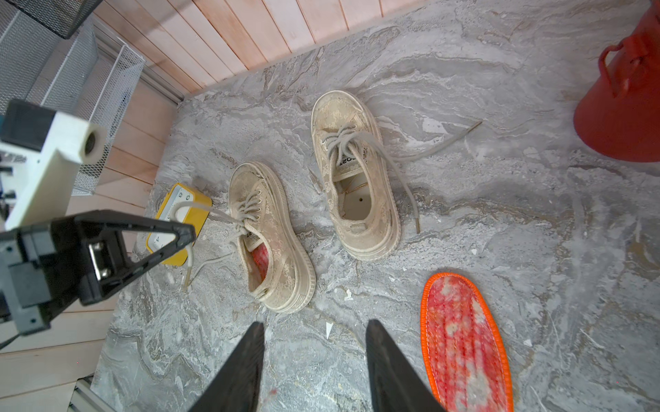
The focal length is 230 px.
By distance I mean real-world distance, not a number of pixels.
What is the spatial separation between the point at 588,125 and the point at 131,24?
81.9 centimetres

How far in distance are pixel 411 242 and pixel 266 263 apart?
200mm

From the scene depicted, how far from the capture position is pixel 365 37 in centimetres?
43.2

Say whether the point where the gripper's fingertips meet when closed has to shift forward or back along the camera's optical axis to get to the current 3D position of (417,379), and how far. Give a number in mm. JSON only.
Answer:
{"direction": "back", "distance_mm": 31}

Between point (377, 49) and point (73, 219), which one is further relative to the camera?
point (377, 49)

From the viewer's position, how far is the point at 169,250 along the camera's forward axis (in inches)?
8.17

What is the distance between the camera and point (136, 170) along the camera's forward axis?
2.052 feet

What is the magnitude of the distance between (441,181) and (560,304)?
0.519 feet

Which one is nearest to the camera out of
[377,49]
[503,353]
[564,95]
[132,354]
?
[503,353]

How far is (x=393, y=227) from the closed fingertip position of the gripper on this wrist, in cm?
20.9

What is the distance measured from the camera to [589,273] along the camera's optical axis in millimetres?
216

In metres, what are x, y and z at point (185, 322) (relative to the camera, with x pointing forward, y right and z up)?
(0.435, -0.247, -0.210)

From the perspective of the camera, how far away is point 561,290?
0.729ft

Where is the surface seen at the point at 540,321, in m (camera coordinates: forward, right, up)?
(0.223, 0.217, -0.107)

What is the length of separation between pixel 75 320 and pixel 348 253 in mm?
653

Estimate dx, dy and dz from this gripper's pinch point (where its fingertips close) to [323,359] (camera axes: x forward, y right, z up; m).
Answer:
(0.207, 0.009, -0.141)

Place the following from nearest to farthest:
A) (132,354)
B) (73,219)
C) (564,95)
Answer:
(73,219) < (564,95) < (132,354)

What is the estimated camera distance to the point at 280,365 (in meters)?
0.326

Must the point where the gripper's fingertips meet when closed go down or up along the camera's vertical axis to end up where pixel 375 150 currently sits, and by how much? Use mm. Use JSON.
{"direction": "up", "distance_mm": 111}

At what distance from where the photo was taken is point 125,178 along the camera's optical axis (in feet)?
1.982

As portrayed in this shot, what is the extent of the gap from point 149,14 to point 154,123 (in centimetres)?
25.9

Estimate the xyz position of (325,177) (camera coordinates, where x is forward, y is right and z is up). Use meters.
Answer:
(0.315, 0.011, 0.033)

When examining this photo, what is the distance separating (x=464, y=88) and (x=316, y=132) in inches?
8.45

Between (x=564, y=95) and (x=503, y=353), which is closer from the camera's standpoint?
(x=503, y=353)

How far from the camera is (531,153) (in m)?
0.263

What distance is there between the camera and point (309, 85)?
1.526 feet

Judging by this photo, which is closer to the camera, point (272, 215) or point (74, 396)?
point (272, 215)
